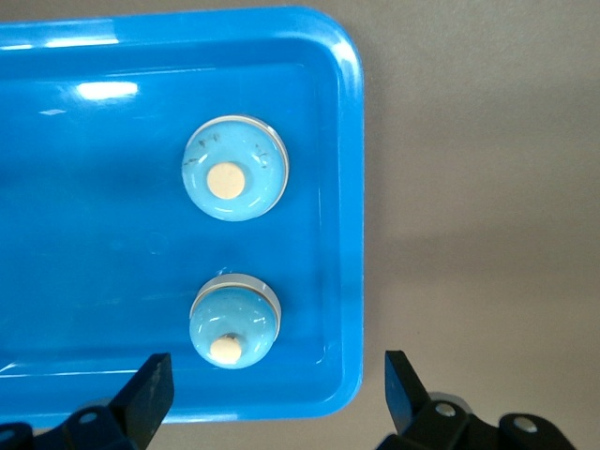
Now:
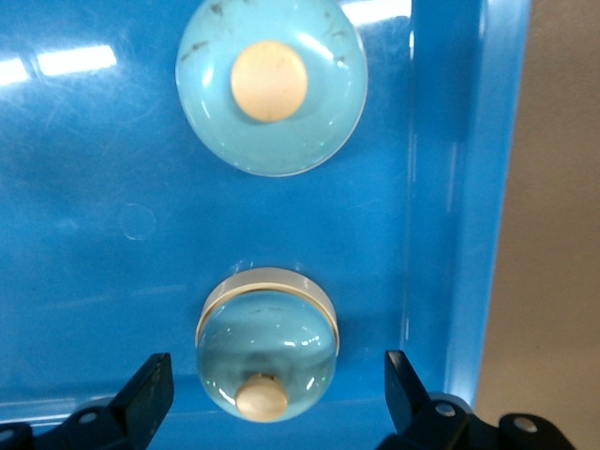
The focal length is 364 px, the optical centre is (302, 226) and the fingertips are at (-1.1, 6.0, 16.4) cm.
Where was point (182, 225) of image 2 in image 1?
[184, 246]
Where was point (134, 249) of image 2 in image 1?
[154, 260]
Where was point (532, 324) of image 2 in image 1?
[412, 317]
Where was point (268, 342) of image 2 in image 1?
[231, 317]
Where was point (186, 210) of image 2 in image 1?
[186, 237]
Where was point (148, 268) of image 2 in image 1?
[162, 273]
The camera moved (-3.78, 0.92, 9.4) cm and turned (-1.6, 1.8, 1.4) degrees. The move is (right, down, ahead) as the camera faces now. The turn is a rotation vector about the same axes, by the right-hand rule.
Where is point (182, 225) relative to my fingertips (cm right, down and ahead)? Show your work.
In image 1: (184, 246)
Lens distortion: small
Without the rotation = (184, 246) rotated by (1.6, -1.8, -1.4) degrees = (172, 239)
Parallax in y = 239 - 225 = 14 px
Pixels from centre = 239 - 226 = 13 px
Depth = (focal length * move down - pixels from centre * move ahead) / parallax = (364 * 0.92 - 13 * 9.4) / 14 = (334.88 - 122.2) / 14 = 212.68 / 14 = 15.2 cm
Right of the camera = (x - centre x) * depth / focal length = (182 - 302) * 15.2 / 364 = -5.0 cm
Down from the camera = (y - centre y) * depth / focal length = (225 - 226) * 15.2 / 364 = 0.0 cm
From the fingertips = (right, down, depth) - fingertips = (-5.0, 0.0, 15.2) - (-1.1, 6.0, 16.4) = (-3.9, -6.0, -1.2) cm
Would closing now pinch that exact spot? no
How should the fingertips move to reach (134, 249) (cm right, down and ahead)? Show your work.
In image 1: (154, 260)
Lens distortion: small
Without the rotation = (154, 260) rotated by (1.6, -1.8, -1.4) degrees = (142, 254)
Parallax in x = 142 - 134 = 8 px, too small to triangulate
Depth by eye ~ 15.4 cm
Right of the camera = (x - centre x) * depth / focal length = (134 - 302) * 15.4 / 364 = -7.1 cm
Down from the camera = (y - centre y) * depth / focal length = (249 - 226) * 15.4 / 364 = 1.0 cm
From the fingertips = (right, down, depth) - fingertips = (-7.1, 1.0, 15.4) - (-1.1, 6.0, 16.4) = (-6.0, -5.0, -1.0) cm
Would closing now pinch that exact spot? no
